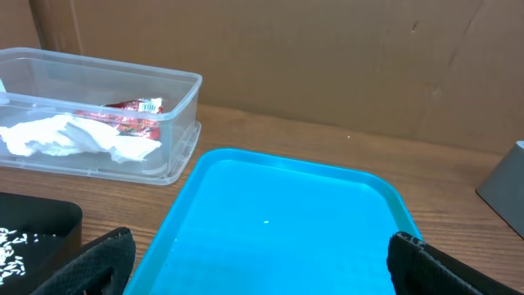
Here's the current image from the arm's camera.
From the camera's view, the tray at (281,224) is located, with respect to the hand, on the right.
The correct sideways move for the gripper to avoid the red snack wrapper at (133,126) is to the right.
Toward the red snack wrapper at (133,126), the tray at (281,224) must move in the image in this vertical direction: up.
